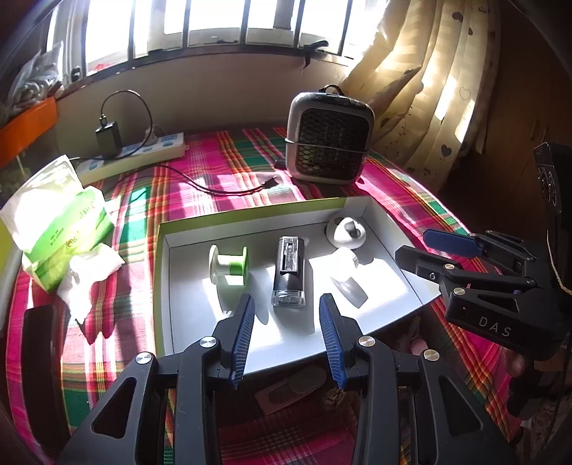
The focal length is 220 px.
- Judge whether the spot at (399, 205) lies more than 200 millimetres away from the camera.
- Yes.
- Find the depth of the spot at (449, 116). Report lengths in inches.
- Around 21.3 inches.
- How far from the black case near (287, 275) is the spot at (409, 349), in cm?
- Around 12.2 centimetres.
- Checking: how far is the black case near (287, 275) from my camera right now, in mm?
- Maybe 178 millimetres.
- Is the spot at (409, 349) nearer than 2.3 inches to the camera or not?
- No.
